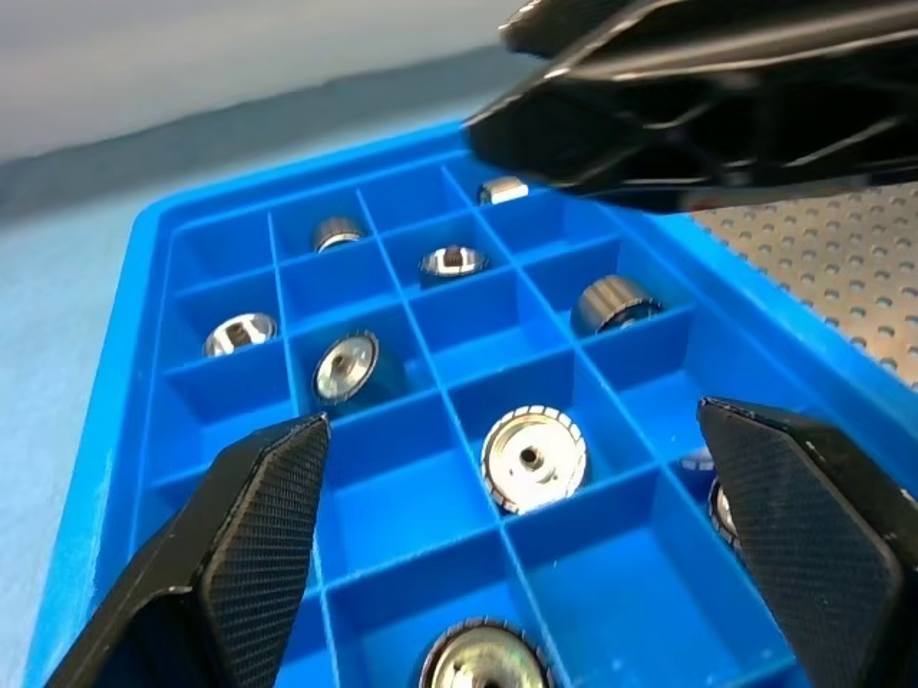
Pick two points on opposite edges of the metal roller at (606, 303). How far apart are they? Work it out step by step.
Actual size ≈ 3.2 cm
Edge pixels: (571, 316), (644, 290)
Size in pixels = √((644 − 571)² + (316 − 290)²) = 77 px
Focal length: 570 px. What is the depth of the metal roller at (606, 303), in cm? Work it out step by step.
Distance = focal length × actual size / size in pixels = 570 × 3.2 / 77 = 23.7 cm
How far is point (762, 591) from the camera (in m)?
0.086
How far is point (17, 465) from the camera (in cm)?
25.9
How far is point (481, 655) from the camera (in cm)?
14.6
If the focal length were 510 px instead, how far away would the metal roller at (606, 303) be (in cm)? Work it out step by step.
Distance = focal length × actual size / size in pixels = 510 × 3.2 / 77 = 21.2 cm
